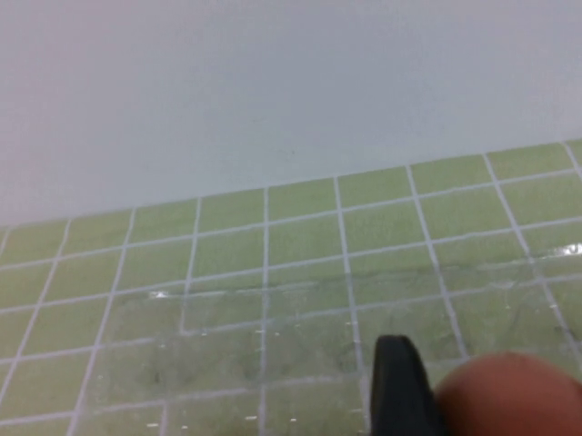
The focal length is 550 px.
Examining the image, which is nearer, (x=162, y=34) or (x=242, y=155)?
(x=162, y=34)

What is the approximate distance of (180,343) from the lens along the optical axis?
0.300 meters

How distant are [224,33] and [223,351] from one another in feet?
0.577

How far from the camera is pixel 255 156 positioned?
36.7 centimetres

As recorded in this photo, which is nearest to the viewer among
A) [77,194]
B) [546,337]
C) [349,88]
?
[546,337]

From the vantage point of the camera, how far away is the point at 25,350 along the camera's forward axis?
0.316m

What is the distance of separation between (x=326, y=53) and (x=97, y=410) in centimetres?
23.0

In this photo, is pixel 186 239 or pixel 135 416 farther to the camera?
pixel 186 239

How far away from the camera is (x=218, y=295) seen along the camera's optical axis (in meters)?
0.320

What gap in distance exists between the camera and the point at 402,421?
0.274 ft

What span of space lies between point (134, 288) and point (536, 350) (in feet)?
0.736

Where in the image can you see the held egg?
[511,396]

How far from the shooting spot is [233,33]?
31.2 cm

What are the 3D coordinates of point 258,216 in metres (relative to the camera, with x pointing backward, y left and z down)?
(-0.363, 0.020, -0.009)

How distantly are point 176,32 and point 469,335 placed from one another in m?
0.226

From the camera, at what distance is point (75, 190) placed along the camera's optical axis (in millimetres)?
387

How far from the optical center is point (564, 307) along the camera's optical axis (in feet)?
0.913

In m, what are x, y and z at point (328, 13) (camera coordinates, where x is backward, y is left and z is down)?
(-0.305, -0.022, -0.119)
